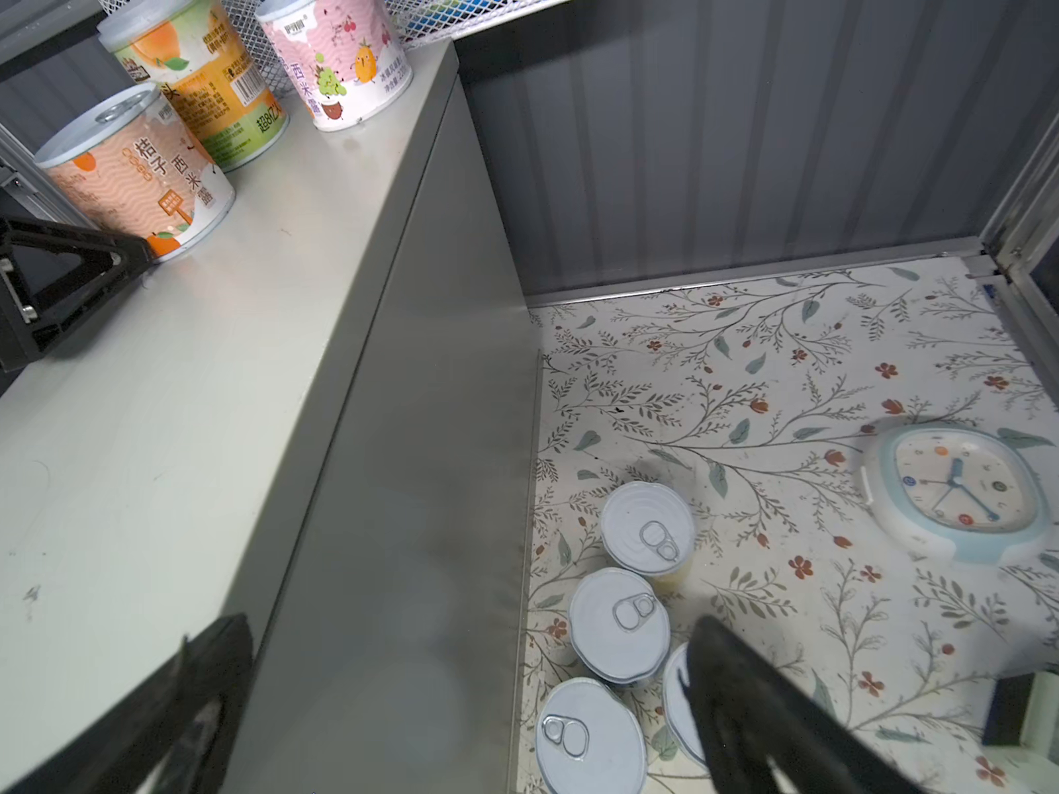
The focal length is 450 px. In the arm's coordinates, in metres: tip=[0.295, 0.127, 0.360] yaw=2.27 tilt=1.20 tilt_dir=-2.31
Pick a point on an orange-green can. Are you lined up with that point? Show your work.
Orange-green can: at (175, 42)
Going straight down, the gripper lands at: (599, 743)
Offset right in the picture ≈ -0.151 m
Offset up in the picture ≈ 0.296 m
Picture right, in the arm's axes = (cos(yaw), sin(yaw)) = (cos(2.27), sin(2.27)) = (-0.644, 0.765)
Picture up, in the arm's axes = (-sin(yaw), cos(yaw)) = (-0.765, -0.644)
Move = offset right · picture right + offset up · picture up = -0.151 · (-0.644, 0.765) + 0.296 · (-0.765, -0.644) = (-0.129, -0.306) m
New position = tip + move = (0.295, 0.127) + (-0.129, -0.306) = (0.166, -0.179) m
Distance to move = √((-0.129)² + (-0.306)²) = 0.332 m
Lined up (within 0.02 m)? 0.332 ≥ 0.02, so no
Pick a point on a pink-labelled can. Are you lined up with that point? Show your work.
Pink-labelled can: at (127, 161)
Going straight down, the gripper lands at: (599, 743)
Offset right in the picture ≈ -0.169 m
Offset up in the picture ≈ 0.218 m
Picture right, in the arm's axes = (cos(yaw), sin(yaw)) = (cos(2.27), sin(2.27)) = (-0.644, 0.765)
Picture up, in the arm's axes = (-sin(yaw), cos(yaw)) = (-0.765, -0.644)
Move = offset right · picture right + offset up · picture up = -0.169 · (-0.644, 0.765) + 0.218 · (-0.765, -0.644) = (-0.058, -0.270) m
New position = tip + move = (0.295, 0.127) + (-0.058, -0.270) = (0.237, -0.143) m
Distance to move = √((-0.058)² + (-0.270)²) = 0.276 m
Lined up (within 0.02 m)? 0.276 ≥ 0.02, so no
